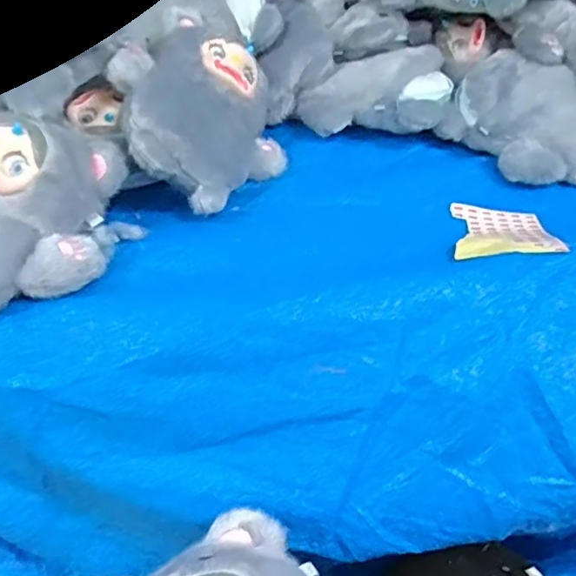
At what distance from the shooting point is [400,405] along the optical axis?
15.52 inches

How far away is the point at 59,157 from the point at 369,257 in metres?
0.228

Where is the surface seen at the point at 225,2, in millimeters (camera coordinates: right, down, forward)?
(-58, -268, 559)

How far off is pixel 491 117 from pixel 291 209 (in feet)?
0.683

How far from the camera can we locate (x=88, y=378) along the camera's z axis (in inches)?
14.91

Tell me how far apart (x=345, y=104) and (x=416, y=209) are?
0.132 metres

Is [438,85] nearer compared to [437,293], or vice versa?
[437,293]

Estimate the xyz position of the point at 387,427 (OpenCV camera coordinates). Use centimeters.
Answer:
(6.7, 9.4, 39.5)

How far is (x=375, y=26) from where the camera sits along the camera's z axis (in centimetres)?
57.9

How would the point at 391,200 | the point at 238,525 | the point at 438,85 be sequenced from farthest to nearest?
the point at 438,85, the point at 391,200, the point at 238,525

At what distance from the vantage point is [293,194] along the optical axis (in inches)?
20.40

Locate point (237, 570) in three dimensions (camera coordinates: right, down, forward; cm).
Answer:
(-2.8, 15.4, 32.2)

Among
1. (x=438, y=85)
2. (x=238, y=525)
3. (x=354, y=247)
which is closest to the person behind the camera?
(x=238, y=525)

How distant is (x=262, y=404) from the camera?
0.392 meters

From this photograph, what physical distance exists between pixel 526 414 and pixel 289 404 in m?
0.160

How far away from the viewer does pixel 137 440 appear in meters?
0.394

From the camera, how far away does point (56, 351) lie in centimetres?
37.5

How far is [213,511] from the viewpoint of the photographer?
40.2 cm

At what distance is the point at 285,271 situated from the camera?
418 millimetres

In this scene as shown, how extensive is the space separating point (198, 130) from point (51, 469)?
0.887 feet

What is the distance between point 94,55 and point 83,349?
0.235 meters

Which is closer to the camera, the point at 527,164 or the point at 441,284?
the point at 441,284

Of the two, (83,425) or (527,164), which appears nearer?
(83,425)
